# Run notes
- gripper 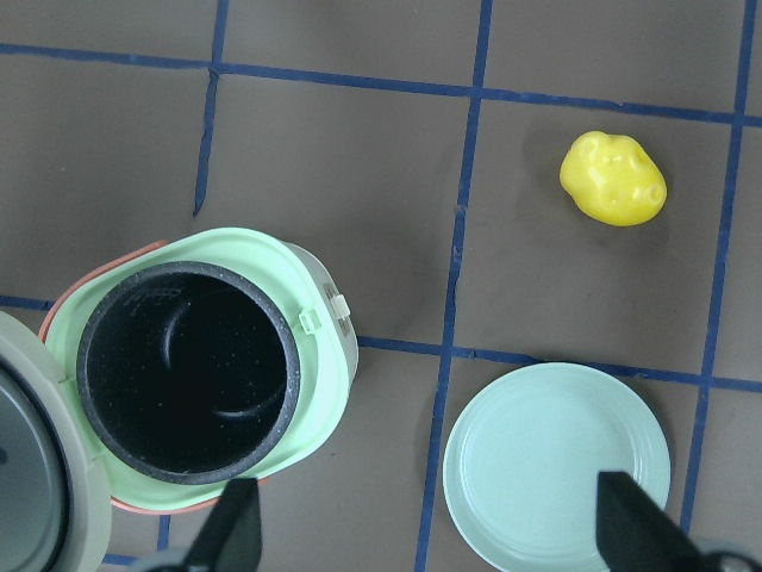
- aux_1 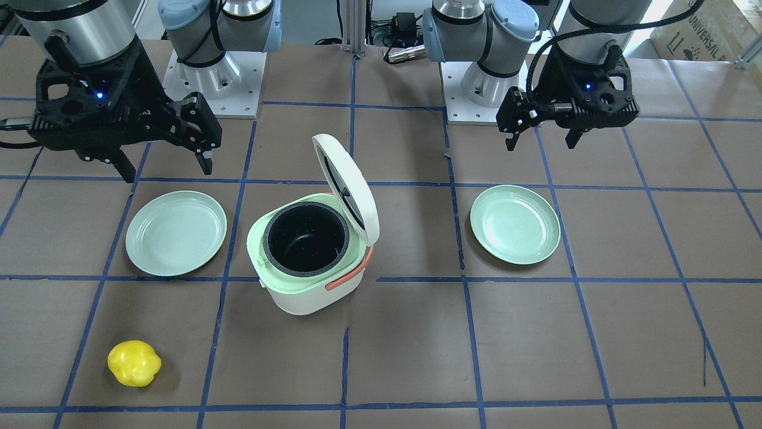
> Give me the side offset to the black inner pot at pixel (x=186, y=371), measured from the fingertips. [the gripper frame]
0.176 m left
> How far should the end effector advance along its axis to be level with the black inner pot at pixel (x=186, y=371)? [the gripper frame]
about 0.294 m
